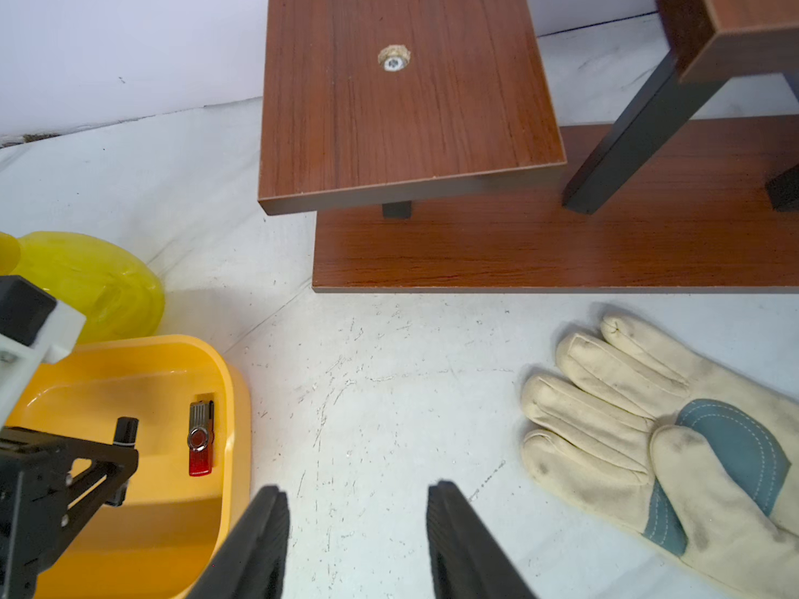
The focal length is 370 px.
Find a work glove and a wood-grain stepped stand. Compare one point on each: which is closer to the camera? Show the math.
Work glove: at (657, 444), depth ~ 25.9 cm
Wood-grain stepped stand: at (401, 89), depth ~ 19.5 cm
Depths: 19.5 < 25.9
Closer to the camera: wood-grain stepped stand
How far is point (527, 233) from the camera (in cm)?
32.0
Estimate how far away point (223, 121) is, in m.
0.421
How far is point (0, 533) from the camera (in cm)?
17.4
